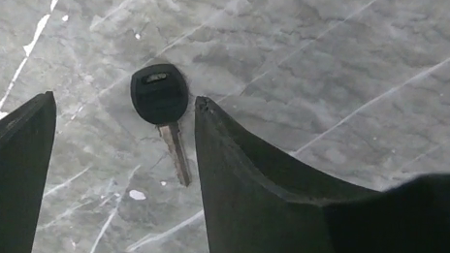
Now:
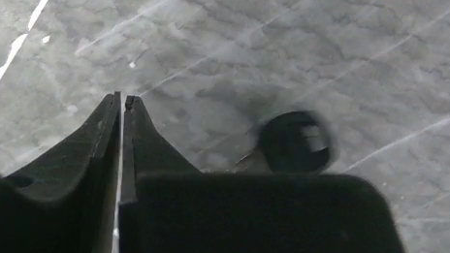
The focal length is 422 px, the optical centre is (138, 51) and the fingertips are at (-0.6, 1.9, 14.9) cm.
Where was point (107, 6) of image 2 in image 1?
out of view
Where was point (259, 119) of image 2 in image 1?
[252, 80]
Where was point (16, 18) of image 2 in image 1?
[40, 2]
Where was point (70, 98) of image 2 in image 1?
[87, 68]
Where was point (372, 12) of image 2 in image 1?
out of view
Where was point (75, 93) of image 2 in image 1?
[91, 64]
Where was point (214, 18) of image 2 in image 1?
out of view
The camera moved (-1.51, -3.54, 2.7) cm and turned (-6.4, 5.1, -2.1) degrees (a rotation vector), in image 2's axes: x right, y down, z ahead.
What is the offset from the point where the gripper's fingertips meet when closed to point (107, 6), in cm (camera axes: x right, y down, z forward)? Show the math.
Same point in image 1: out of view, so can't triangulate
Depth by eye ≈ 16.6 cm
Right of the camera = (x - centre x) · depth / focal length = (107 - 138) · 16.6 / 422 = -1.2 cm
Down from the camera = (y - centre y) · depth / focal length = (6 - 51) · 16.6 / 422 = -1.8 cm
From the fingertips = (right, down, depth) - fingertips = (-1.2, -1.8, 16.6) - (-0.6, 1.9, 14.9) = (-0.6, -3.7, 1.7) cm
Would the fingertips close on that exact spot? no
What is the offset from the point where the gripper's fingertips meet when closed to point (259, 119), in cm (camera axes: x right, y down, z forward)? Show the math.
Same point in image 1: (252, 80)
Lens distortion: small
With the camera's turn undone = (252, 80) rotated by (6.4, -5.1, 2.1) degrees = (212, 36)
Parallax in y = 36 - 119 = -83 px
Pixels from centre = 36 - 51 = -15 px
Depth = (focal length · move down - pixels from centre · move ahead) / parallax = (422 · (-3.54) - (-15) · 2.7) / (-83) = (-1493.88 - (-40.5)) / (-83) = -1453.38 / (-83) = 17.5 cm
Right of the camera = (x - centre x) · depth / focal length = (259 - 138) · 17.5 / 422 = 5.0 cm
Down from the camera = (y - centre y) · depth / focal length = (119 - 51) · 17.5 / 422 = 2.8 cm
From the fingertips = (right, down, depth) - fingertips = (5.0, 2.8, 17.5) - (-0.6, 1.9, 14.9) = (5.6, 0.9, 2.6) cm
Would the fingertips close on that exact spot? no
